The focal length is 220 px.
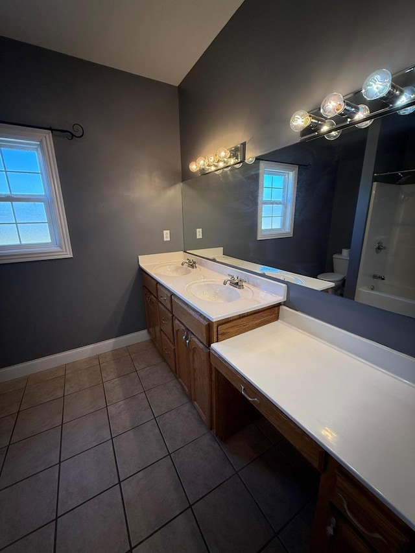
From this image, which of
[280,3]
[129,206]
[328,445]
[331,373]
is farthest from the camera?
[129,206]

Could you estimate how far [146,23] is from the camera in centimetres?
146

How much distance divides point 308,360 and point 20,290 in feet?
7.39

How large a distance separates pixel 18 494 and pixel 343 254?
6.77ft

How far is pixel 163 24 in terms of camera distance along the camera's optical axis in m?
1.47

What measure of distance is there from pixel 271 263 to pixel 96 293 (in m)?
1.72

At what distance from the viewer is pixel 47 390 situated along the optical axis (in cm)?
186

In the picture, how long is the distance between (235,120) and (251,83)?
0.22m

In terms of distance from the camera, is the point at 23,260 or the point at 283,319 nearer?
the point at 283,319

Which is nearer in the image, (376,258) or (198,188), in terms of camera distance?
(376,258)

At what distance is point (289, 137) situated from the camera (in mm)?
1217

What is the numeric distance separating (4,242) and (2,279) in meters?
0.30

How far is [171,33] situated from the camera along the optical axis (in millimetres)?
1548

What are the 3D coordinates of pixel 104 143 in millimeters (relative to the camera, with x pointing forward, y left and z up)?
(1975, 920, 1182)

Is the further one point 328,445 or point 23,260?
point 23,260

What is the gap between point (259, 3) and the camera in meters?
1.25

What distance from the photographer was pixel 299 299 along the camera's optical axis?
129cm

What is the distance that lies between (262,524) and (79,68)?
10.5ft

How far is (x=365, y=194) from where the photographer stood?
3.10ft

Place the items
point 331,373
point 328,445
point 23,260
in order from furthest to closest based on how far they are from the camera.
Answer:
1. point 23,260
2. point 331,373
3. point 328,445

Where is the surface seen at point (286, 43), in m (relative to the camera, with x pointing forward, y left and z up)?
(1.15, -0.41, 1.20)

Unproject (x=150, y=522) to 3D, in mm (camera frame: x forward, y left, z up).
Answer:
(1044, 270, -1159)

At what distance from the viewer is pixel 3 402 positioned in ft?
5.71
